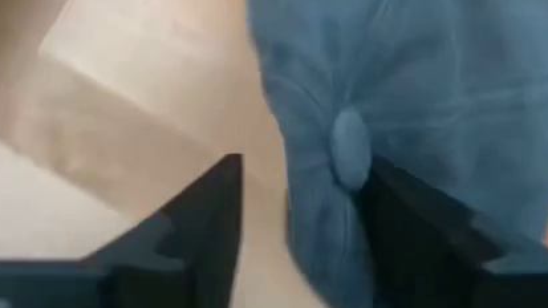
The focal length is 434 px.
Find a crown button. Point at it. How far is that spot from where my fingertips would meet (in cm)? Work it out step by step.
Where the fingertips would meet: pixel (307, 180), depth ≈ 10.9 cm
Crown button: pixel (346, 142), depth ≈ 11.1 cm
Forward = object depth - fingertip depth = 11.1 - 10.9 = 0.2 cm
Right of the fingertips ≈ 1.0 cm
Down from the fingertips ≈ -0.9 cm
Distance = sqrt(forward^2 + right^2 + down^2) = sqrt(0.2^2 + 1.0^2 + (-0.9)^2) = 1.4 cm
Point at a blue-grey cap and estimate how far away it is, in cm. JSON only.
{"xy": [440, 69], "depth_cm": 13.6}
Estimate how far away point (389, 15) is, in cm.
13.0
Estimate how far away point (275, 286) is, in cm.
22.7
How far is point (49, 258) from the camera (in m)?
0.214
